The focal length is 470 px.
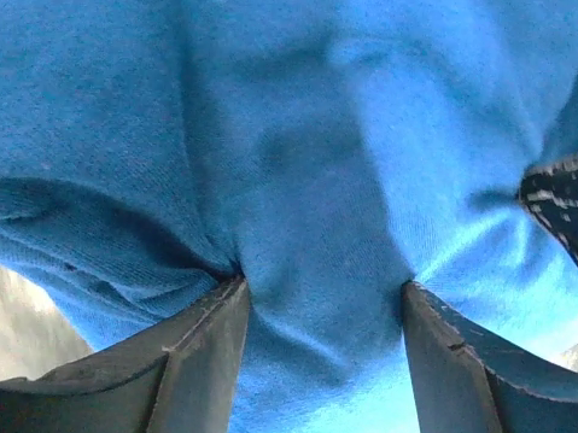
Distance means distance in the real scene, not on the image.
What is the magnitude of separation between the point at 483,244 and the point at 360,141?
5.7cm

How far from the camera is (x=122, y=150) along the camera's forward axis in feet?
0.382

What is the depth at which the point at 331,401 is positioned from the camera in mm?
151

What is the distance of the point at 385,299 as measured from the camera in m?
0.144

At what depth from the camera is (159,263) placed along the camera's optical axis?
0.417ft

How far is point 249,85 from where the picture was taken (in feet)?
0.398

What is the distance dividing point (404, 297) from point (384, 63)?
0.219ft

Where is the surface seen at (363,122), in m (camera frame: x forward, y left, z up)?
(0.128, -0.021, 0.026)

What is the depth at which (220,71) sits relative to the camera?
0.120 meters

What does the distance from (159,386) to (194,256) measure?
0.056 meters

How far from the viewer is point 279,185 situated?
128 millimetres

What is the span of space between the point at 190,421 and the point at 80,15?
0.296 ft

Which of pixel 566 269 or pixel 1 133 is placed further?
pixel 566 269

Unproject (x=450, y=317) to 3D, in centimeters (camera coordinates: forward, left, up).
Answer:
(10.4, -3.7, -2.3)

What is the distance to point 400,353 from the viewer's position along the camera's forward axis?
151 millimetres

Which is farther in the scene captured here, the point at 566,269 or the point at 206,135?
the point at 566,269

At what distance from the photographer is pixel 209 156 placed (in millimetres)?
124

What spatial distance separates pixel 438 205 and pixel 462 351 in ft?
0.211

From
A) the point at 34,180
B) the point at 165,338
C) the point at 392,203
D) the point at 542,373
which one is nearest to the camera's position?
the point at 542,373

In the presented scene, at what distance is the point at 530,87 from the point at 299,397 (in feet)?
0.403

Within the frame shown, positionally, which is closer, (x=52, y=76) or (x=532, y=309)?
(x=52, y=76)

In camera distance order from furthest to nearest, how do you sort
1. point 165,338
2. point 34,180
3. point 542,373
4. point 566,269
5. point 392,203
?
point 566,269, point 392,203, point 34,180, point 165,338, point 542,373

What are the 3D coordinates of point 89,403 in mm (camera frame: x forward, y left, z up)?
(55, 23, -21)
